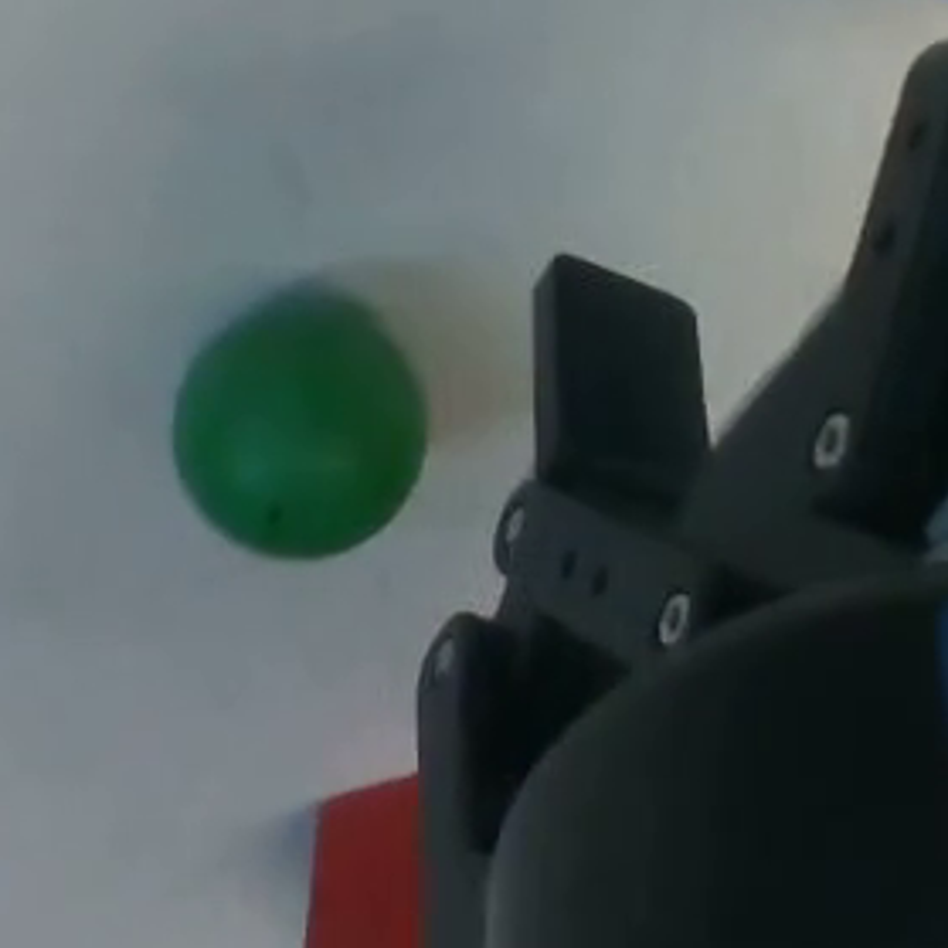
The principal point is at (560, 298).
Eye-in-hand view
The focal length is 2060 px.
Operator: Relative to the camera, what is the 3D location of the green ball? Give three values in cm along the axes x right, y down, z forward.
Robot: [-4.2, 1.7, 33.3]
